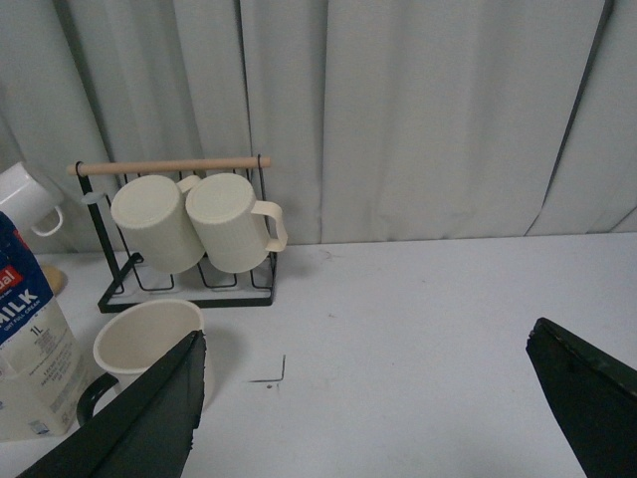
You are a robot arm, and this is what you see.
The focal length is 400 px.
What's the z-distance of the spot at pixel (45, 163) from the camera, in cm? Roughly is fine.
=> Estimated at 52cm.
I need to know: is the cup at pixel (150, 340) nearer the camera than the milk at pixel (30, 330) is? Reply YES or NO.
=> NO
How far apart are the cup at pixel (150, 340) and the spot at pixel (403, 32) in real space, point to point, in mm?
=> Close to 436mm.
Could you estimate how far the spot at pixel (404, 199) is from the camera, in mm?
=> Roughly 586mm from the viewpoint.
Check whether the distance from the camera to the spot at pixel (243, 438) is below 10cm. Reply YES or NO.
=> NO
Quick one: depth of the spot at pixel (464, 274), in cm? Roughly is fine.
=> It's 56cm away.
